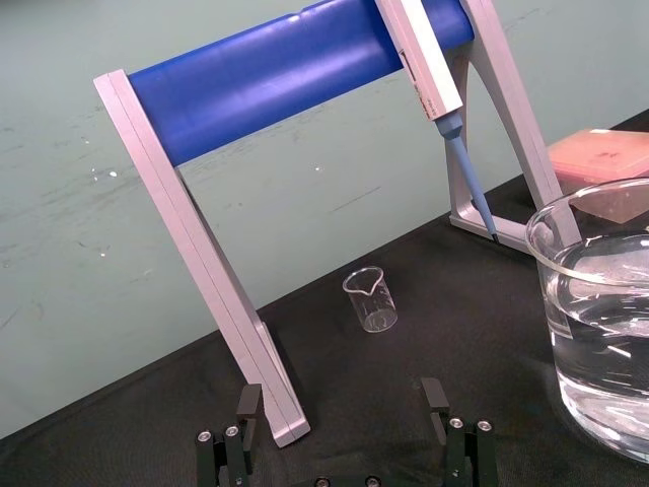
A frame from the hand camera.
Q1. whether the spot at pixel <198, 78> is farther from the viewer than the spot at pixel <422, 363>
A1. Nope.

Q2. Less than 6 inches between the lens and the spot at pixel <596, 393>?
A2. Nope.

Q3. Which one's further back, the spot at pixel <600, 342> or the spot at pixel <162, 413>? Reply in plain English.
A3. My answer is the spot at pixel <162, 413>.

Q4. I'd like the distance from the camera to the spot at pixel <382, 316>. In inches, please. Reply in plain English.
A4. About 13.8 inches from the camera.

Q5. From where this photo was taken, how far away is the spot at pixel <139, 217>? In inches, please. Reply in plain English.
A5. The spot at pixel <139, 217> sits about 25.3 inches away.

